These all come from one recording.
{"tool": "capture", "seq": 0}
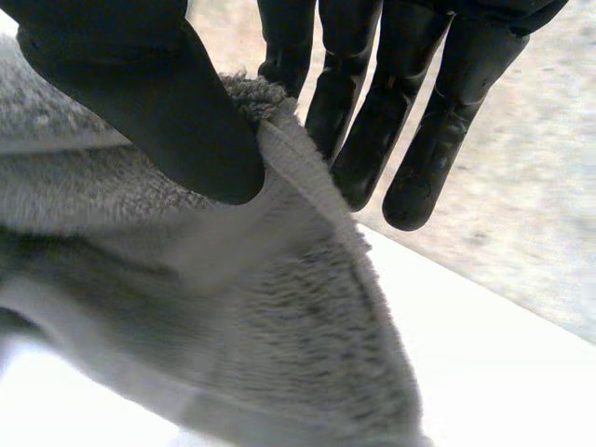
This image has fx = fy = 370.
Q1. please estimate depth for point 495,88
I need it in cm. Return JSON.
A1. {"estimate_cm": 57.5}

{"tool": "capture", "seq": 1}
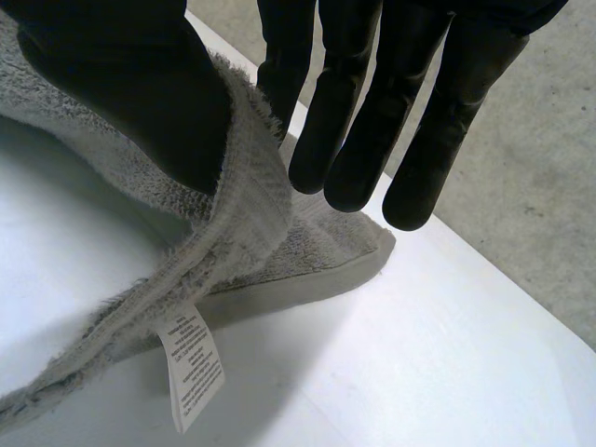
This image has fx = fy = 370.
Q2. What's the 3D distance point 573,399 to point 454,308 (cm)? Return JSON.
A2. {"estimate_cm": 18.7}

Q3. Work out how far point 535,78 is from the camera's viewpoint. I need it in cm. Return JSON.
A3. {"estimate_cm": 55.8}

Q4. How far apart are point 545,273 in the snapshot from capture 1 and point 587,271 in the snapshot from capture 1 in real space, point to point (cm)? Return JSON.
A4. {"estimate_cm": 5.4}

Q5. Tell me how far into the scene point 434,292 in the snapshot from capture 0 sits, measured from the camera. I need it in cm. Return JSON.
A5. {"estimate_cm": 55.0}

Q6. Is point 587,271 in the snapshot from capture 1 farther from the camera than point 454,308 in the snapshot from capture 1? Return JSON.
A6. {"estimate": true}

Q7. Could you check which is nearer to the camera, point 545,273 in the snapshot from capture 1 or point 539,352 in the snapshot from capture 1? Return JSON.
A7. {"estimate": "point 539,352 in the snapshot from capture 1"}

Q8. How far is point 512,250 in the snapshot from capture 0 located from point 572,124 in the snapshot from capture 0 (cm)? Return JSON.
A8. {"estimate_cm": 20.5}

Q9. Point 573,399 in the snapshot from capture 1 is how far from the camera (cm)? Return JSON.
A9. {"estimate_cm": 46.5}

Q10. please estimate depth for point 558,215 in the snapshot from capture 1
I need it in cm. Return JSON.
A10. {"estimate_cm": 57.8}

